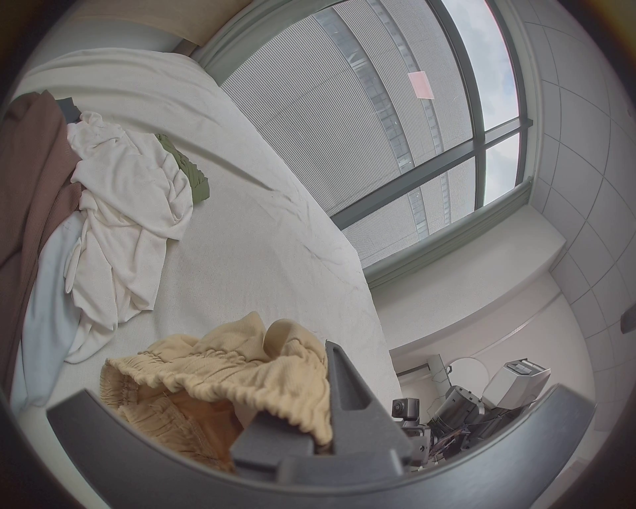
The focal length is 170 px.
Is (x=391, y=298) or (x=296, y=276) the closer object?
(x=296, y=276)

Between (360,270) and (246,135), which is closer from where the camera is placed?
(246,135)

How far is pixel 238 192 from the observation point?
41.3 cm

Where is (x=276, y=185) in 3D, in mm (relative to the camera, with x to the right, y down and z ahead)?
(-170, -286, 667)

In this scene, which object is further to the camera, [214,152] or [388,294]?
[388,294]

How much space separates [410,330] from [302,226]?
68.14 inches

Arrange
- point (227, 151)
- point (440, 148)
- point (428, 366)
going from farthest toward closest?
point (428, 366) > point (440, 148) > point (227, 151)

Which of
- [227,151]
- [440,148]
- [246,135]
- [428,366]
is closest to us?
[227,151]

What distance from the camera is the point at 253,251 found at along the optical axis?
0.37m

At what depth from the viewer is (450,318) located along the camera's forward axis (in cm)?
149.9

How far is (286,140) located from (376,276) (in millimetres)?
1599

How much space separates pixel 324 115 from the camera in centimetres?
94.3

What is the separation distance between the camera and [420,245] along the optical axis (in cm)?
165.2

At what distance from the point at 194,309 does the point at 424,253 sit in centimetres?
201.0

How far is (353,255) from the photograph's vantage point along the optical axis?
4.570 feet

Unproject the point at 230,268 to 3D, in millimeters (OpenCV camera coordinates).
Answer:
(-159, 26, 289)

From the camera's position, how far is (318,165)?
3.913 feet

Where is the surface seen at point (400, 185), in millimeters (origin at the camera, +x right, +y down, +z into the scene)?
(691, -578, 1294)

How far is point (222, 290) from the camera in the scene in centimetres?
25.5

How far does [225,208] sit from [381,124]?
126.3cm

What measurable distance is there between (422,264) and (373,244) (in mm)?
696

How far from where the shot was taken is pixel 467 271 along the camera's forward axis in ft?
5.20

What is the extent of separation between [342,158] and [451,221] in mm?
1495
